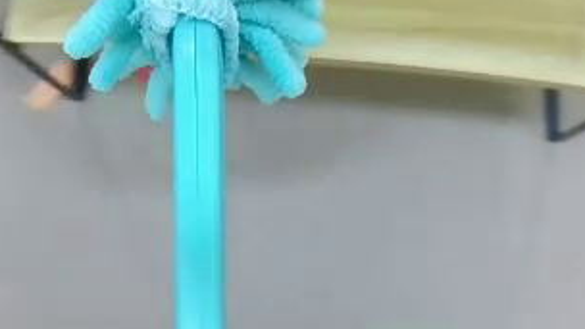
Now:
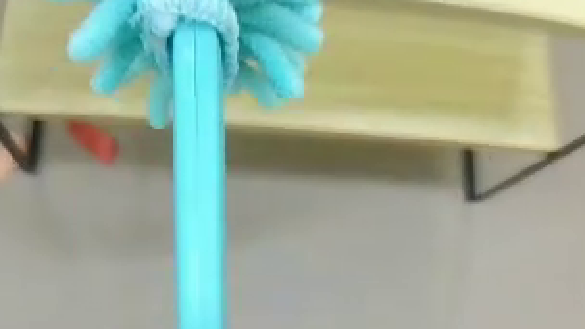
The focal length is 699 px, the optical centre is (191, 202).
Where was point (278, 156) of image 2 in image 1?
[338, 84]
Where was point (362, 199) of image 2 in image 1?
[429, 132]
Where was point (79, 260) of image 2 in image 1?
[125, 192]
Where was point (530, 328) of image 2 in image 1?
out of view
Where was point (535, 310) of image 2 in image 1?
out of view
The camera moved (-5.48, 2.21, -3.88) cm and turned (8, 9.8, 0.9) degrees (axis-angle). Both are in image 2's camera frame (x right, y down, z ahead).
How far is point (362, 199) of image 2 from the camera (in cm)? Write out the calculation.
Same point in image 1: (429, 132)
Lens distortion: too large to triangulate
Estimated depth ≈ 60.7 cm
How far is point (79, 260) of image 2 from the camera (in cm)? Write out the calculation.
Same point in image 1: (125, 192)
Lens distortion: small
Corrected for the turn = (125, 192) rotated by (-8, -9.8, -0.9) degrees = (1, 294)
Shift in x = 1 - 79 = -78 px
Pixels from centre = 1 - 191 = -190 px
Depth = (focal length × move right - pixels from centre × move ahead) / shift = (699 × (-5.48) - (-190) × (-3.88)) / (-78) = (-3830.52 - 737.2) / (-78) = -4567.72 / (-78) = 58.6 cm
